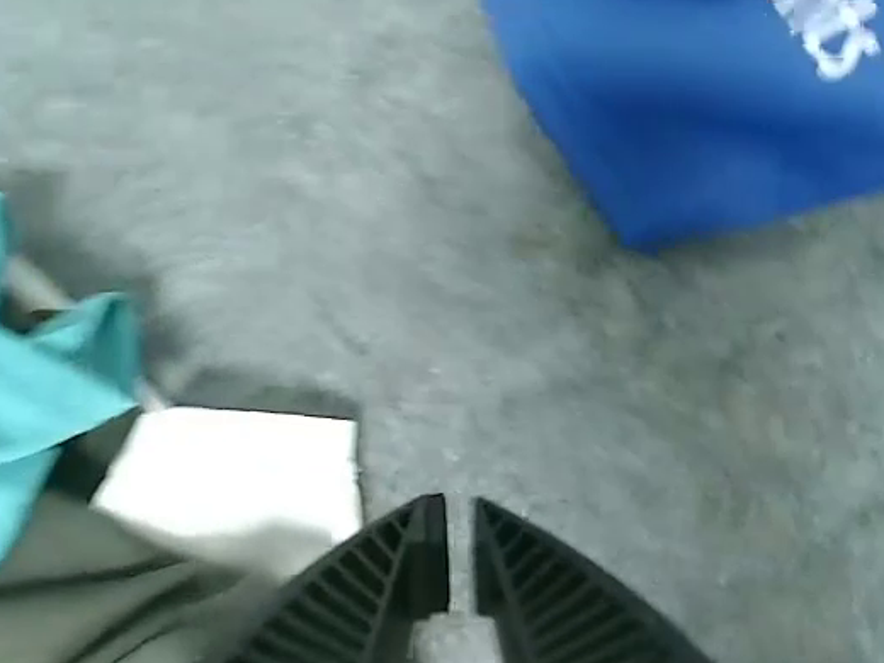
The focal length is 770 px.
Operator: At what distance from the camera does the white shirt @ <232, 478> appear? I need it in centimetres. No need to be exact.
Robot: Approximately 24 centimetres.
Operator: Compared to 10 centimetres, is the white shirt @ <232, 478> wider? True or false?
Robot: False.
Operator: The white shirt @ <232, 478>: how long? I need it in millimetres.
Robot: Approximately 78 millimetres.
